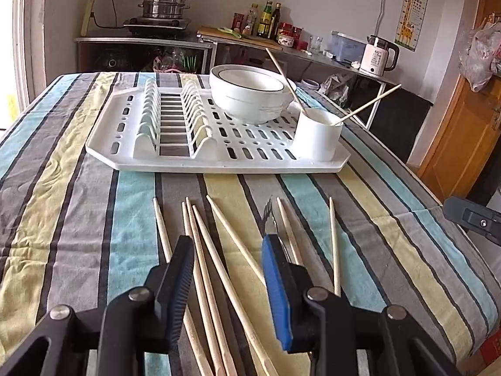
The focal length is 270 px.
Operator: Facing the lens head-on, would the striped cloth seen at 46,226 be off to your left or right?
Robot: right
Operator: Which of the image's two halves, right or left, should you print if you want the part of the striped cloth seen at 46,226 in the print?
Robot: left
